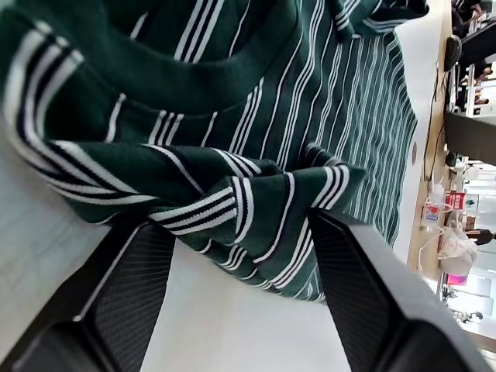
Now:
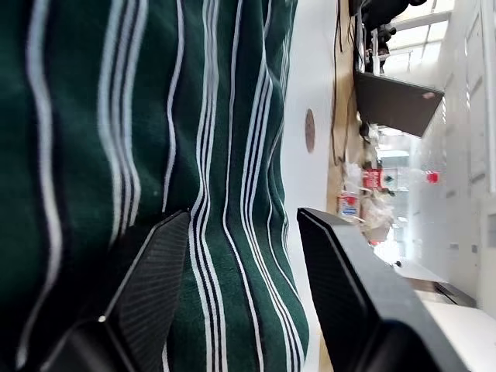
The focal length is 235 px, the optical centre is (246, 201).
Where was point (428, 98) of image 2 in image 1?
out of view
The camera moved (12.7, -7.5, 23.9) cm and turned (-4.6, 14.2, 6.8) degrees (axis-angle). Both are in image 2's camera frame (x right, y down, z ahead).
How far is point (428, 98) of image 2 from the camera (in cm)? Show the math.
In image 1: out of view, so can't triangulate
Depth: about 73.2 cm
